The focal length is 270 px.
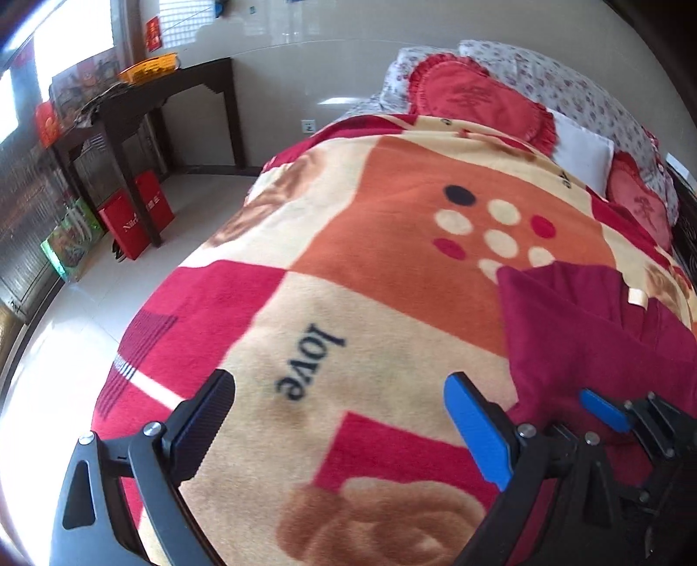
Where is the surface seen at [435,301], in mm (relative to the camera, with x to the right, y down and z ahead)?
(76, 3, 197)

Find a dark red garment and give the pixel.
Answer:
(580, 331)

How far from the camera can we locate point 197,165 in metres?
1.639

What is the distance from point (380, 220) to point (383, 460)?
0.202m

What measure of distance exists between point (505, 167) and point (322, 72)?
116.5 cm

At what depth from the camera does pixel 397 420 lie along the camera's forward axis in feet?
0.500

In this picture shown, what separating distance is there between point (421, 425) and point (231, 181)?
170.0 centimetres

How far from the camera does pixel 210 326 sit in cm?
18.7

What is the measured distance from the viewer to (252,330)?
7.02 inches

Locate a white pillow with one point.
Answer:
[580, 148]

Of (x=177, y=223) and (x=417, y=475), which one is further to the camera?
(x=177, y=223)

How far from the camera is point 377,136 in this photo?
31.3cm

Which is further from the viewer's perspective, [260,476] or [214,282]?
[214,282]

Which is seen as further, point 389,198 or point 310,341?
point 389,198

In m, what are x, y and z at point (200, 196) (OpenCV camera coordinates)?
(-0.835, -0.616, 1.391)

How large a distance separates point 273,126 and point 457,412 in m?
1.615

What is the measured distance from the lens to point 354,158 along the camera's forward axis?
30.2 centimetres

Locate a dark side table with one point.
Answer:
(144, 104)

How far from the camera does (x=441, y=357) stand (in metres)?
0.176

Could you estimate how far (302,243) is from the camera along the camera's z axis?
0.767 feet
